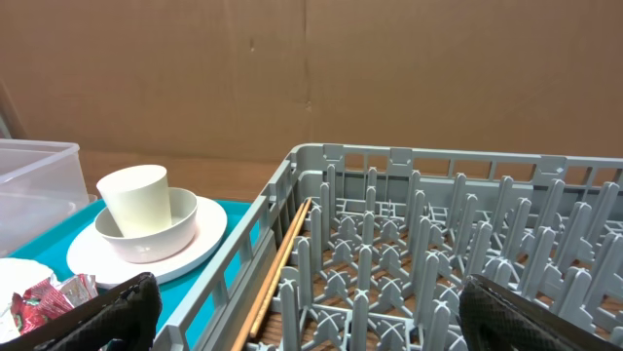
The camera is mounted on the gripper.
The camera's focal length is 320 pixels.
Q: How far into the scene is the thin light-brown wooden stick at <273, 276>, counting from the camera in centimetres? Leave out the unit.
A: 32.1
Q: teleop check: sideways distance from claw to the thin light-brown wooden stick at <273, 276> in centimetres?
A: 3.8 left
